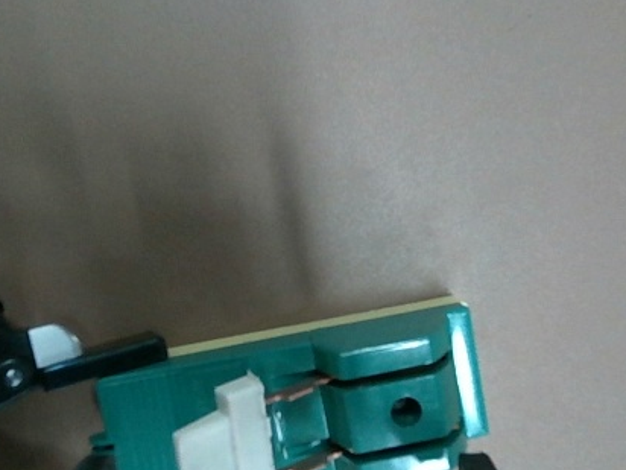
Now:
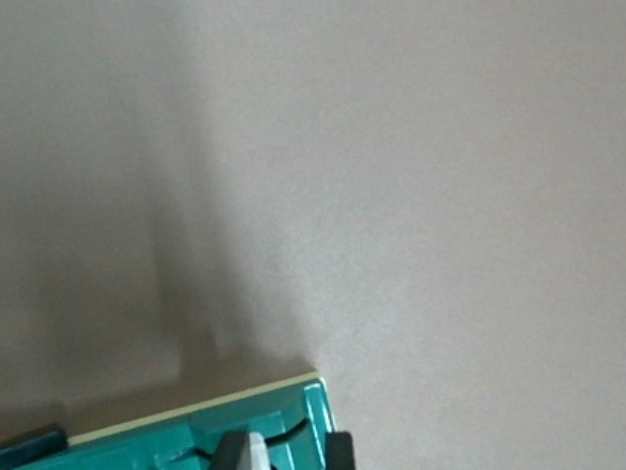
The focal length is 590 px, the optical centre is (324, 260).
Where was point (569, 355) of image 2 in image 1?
out of view
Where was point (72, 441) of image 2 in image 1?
[173, 352]
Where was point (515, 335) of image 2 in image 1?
out of view
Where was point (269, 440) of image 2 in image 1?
[410, 370]
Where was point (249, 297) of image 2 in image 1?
[381, 202]
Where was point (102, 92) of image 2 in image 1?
out of view
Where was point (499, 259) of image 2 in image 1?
out of view
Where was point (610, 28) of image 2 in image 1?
out of view
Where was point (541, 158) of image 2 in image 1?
out of view
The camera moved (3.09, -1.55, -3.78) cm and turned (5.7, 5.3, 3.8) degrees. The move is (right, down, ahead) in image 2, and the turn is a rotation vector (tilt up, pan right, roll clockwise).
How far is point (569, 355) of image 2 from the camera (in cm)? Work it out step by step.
Match in image 1: out of view, so can't triangulate
Depth ≈ 26.7 cm
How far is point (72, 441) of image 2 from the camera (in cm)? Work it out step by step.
Match in image 1: (173, 352)
Lens distortion: small
With the camera's turn undone = (173, 352) rotated by (-5.7, -5.3, -3.8) degrees = (118, 429)
Parallax in x = 118 - 72 = 46 px
Pixels from centre = 118 - 324 = -206 px
Depth = (focal length · move right - pixels from centre · move ahead) / parallax = (590 · 3.09 - (-206) · (-3.78)) / 46 = (1823.1 - 778.68) / 46 = 1044.42 / 46 = 22.7 cm
